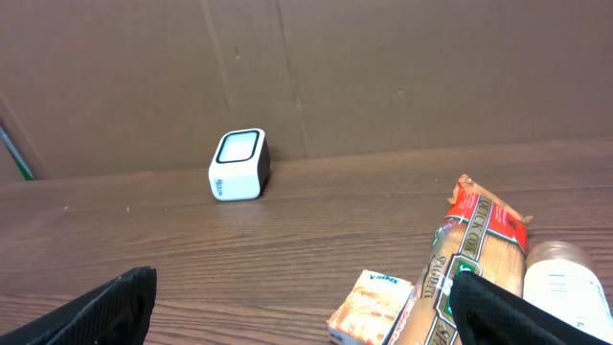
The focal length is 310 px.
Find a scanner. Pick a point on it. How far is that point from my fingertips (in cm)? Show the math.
Where the fingertips would meet: pixel (303, 285), depth: about 9.5 cm
Scanner: pixel (238, 166), depth: about 52.4 cm
Forward = object depth - fingertip depth = 52.4 - 9.5 = 42.9 cm
Right of the fingertips: about -11.1 cm
Down from the fingertips: about -4.3 cm
Total distance = sqrt(forward^2 + right^2 + down^2) = sqrt(42.9^2 + (-11.1)^2 + (-4.3)^2) = 44.5 cm
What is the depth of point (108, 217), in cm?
57.6
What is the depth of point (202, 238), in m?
0.458
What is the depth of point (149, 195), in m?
0.629
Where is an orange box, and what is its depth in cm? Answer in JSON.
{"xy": [373, 307], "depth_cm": 26.5}
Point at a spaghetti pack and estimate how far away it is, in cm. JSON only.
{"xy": [479, 259], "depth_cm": 27.7}
